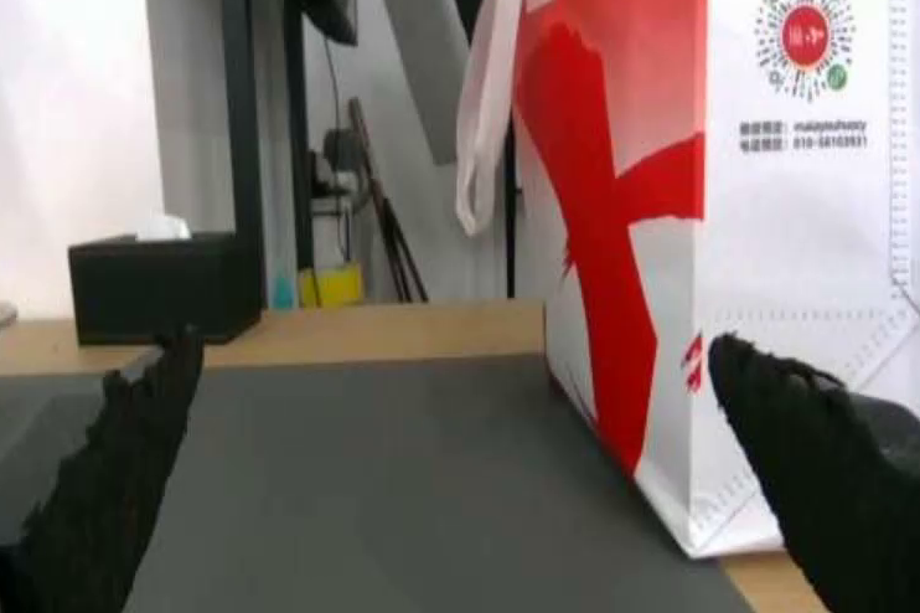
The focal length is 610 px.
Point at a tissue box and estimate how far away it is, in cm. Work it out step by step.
Position in the image: (137, 289)
Edges: (73, 293), (262, 286)
Span in pixels = sqrt((262 - 73)^2 + (293 - 286)^2) = 189 px
Real span ≈ 22.3 cm
Depth = focal length * real span / span in pixels = 610 * 22.3 / 189 = 72.0 cm
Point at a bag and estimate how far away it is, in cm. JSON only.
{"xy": [698, 57], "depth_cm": 28.1}
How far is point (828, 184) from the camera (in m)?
0.279
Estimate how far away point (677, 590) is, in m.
0.290
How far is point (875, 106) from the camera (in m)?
0.276
